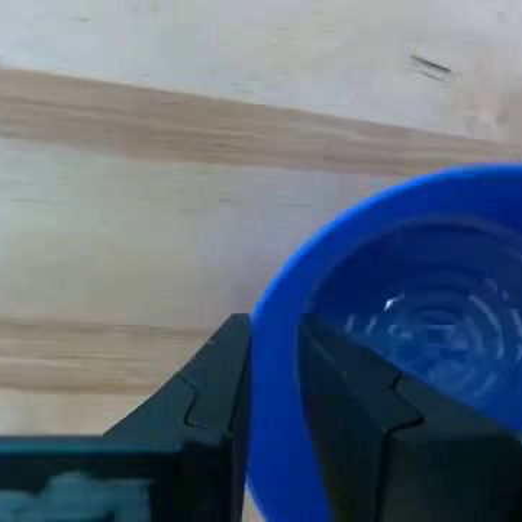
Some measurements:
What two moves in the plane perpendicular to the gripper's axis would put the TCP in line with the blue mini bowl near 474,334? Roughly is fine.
right by 0.07 m; down by 0.02 m

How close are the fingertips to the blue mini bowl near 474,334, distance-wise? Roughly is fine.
0.08 m

